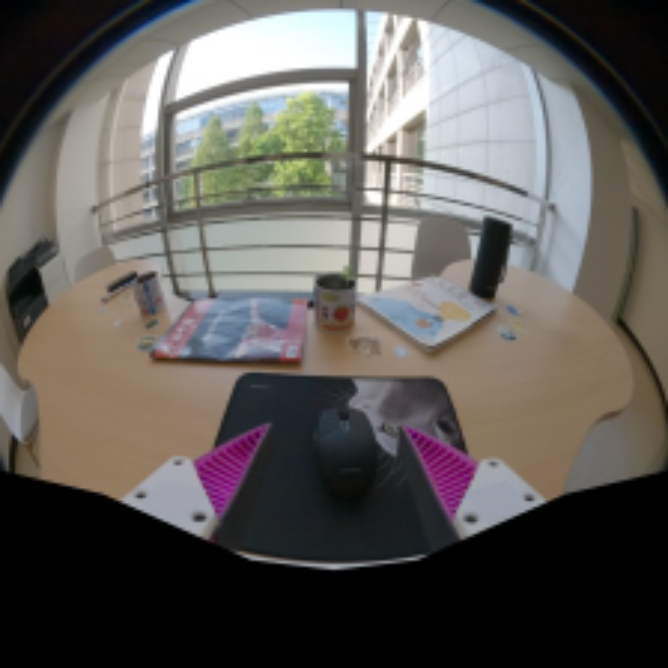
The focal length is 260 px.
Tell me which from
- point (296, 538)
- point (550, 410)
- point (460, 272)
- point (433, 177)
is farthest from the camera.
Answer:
point (433, 177)

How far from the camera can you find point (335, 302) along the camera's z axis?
427 millimetres

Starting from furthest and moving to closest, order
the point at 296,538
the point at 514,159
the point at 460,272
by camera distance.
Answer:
the point at 514,159, the point at 460,272, the point at 296,538

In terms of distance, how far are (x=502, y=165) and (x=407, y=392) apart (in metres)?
2.835

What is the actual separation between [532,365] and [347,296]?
1.244 feet

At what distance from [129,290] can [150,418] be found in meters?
0.576

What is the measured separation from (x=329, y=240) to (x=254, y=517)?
174.0 centimetres

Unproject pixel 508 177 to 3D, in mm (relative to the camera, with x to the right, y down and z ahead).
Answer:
(1735, -1553, 1782)

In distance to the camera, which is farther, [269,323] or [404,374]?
[269,323]

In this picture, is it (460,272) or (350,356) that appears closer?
(350,356)

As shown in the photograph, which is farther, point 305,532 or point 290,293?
point 290,293

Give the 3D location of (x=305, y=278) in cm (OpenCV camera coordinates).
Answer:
(-21.4, -40.4, 190.9)

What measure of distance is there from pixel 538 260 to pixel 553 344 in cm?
177.9

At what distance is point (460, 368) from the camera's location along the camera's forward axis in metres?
0.390

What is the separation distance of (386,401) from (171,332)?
1.348 feet

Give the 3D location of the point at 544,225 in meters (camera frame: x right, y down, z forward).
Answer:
(1.702, -0.876, 1.432)

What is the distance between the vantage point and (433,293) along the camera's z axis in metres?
0.581

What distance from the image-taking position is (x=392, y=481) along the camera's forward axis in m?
0.239

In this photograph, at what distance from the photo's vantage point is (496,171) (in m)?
1.933

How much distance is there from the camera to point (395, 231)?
1640 millimetres

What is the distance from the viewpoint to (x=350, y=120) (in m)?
1.243

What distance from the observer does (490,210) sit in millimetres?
1514

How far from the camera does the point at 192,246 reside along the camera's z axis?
1776 mm
